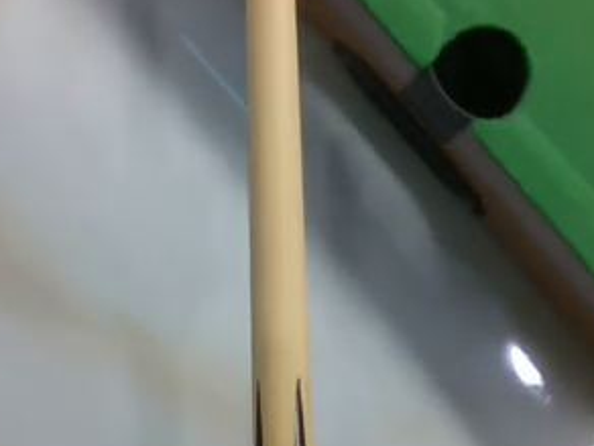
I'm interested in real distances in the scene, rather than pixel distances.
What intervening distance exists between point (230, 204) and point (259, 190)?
226 mm

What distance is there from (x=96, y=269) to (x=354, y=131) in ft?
0.411

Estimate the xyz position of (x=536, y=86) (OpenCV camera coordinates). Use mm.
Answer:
(88, -50, 340)

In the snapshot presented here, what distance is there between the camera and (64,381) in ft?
1.296

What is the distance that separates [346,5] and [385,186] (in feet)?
0.321

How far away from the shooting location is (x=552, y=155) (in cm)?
32.8

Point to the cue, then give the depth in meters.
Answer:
(275,196), 0.166 meters

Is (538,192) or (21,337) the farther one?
(21,337)

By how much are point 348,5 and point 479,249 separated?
132 mm

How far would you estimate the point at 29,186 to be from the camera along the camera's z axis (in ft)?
1.273

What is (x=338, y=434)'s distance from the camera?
0.402 meters

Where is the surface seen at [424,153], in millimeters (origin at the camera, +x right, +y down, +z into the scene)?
(52, -28, 376)

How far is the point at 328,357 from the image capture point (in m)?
0.399

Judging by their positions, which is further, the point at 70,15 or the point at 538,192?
the point at 70,15

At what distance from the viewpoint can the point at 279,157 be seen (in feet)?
0.549

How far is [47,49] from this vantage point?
384 mm

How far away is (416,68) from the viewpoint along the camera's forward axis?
0.322 meters
